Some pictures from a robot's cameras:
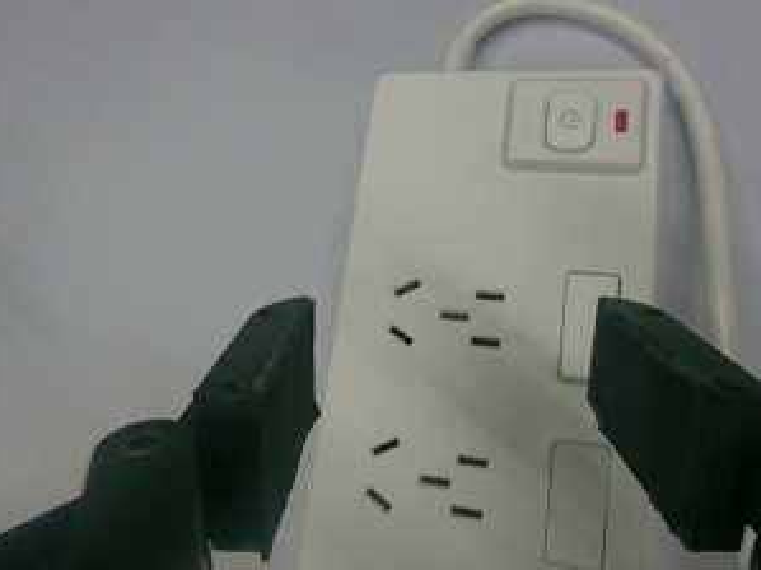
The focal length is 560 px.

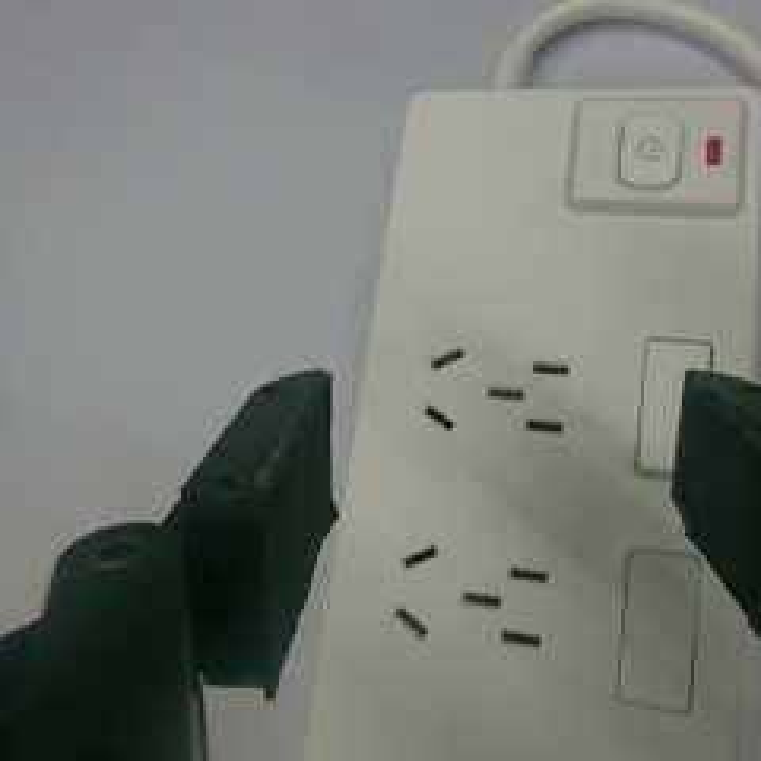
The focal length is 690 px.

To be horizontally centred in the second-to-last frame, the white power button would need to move left.
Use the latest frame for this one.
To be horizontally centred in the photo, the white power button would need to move left.
